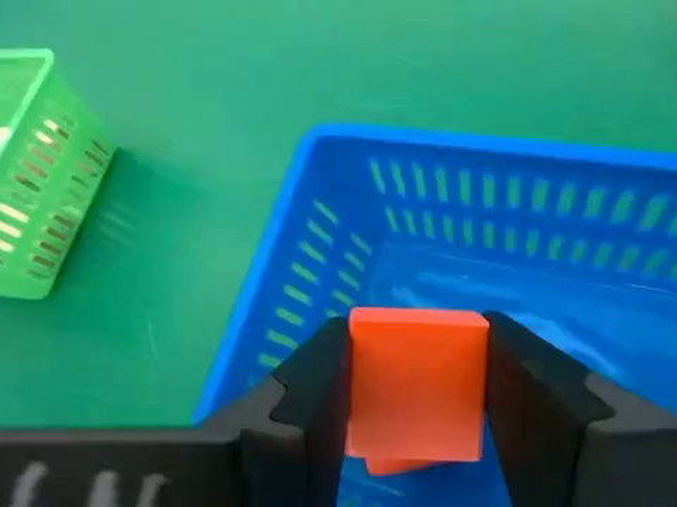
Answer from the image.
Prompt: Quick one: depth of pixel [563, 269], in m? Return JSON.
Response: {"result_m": 0.149}

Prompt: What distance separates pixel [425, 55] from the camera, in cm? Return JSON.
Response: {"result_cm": 21.6}

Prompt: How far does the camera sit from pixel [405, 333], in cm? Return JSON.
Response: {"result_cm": 9.2}

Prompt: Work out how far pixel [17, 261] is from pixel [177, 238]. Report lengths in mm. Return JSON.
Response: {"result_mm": 65}

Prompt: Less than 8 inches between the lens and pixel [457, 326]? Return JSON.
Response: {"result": true}

